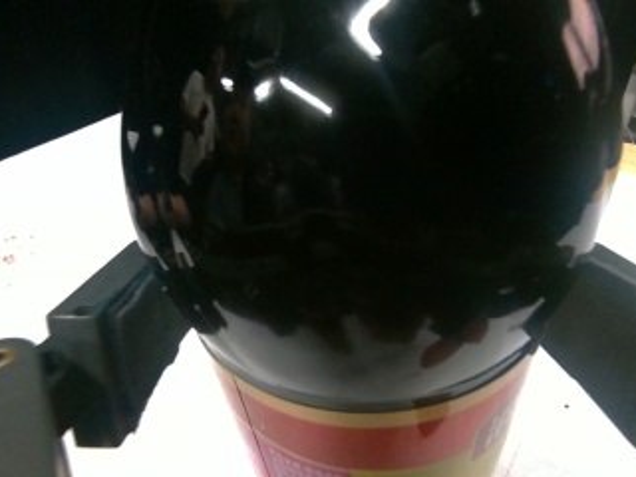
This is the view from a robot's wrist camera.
What's the length of the vector from the white table at <12, 217> to pixel <98, 146> (mm)?
Answer:
129 mm
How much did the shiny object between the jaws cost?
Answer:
The photo doesn't show its price, so I can't tell.
Assess if pixel <92, 138> is at a larger distance from the camera than the white table at <12, 217>. Answer yes or no.
Answer:
Yes
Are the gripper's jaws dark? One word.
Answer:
Yes
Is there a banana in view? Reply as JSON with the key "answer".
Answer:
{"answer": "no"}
For pixel <86, 372> and pixel <633, 253>, which is farther from the camera?
Answer:
Pixel <633, 253>
Is it pixel <98, 146> or pixel <34, 215> that's farther from the camera?
Answer:
Pixel <98, 146>
